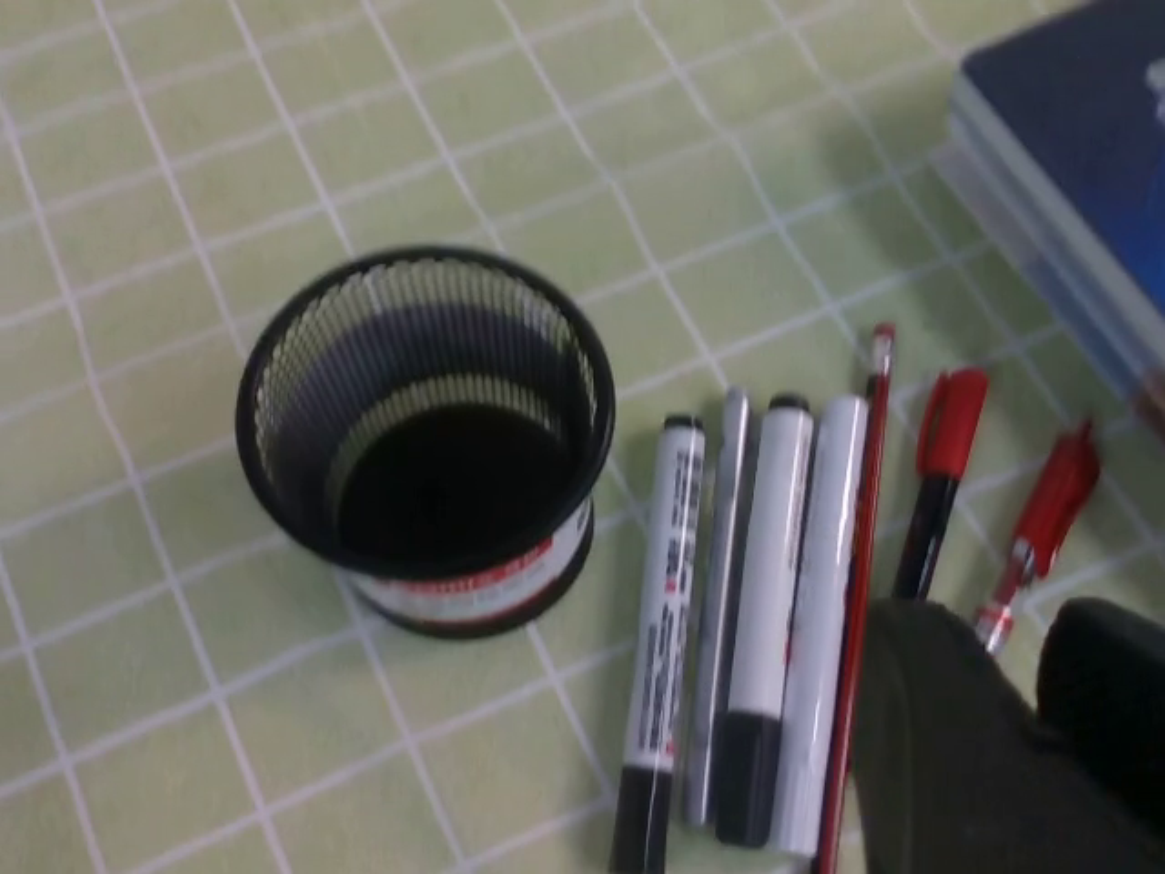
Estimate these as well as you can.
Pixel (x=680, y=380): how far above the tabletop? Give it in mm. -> 0mm.
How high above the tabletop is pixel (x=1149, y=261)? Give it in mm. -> 52mm.
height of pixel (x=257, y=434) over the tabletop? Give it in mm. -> 97mm.
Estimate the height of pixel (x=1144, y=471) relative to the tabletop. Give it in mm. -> 0mm.
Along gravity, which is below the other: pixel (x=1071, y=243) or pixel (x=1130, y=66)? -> Pixel (x=1071, y=243).
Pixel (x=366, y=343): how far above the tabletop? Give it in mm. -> 68mm.
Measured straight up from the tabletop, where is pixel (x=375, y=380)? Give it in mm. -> 51mm.
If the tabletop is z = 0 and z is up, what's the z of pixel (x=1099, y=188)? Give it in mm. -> 50mm.
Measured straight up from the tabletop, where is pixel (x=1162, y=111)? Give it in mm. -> 56mm.
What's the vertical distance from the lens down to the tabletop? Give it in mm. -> 338mm.
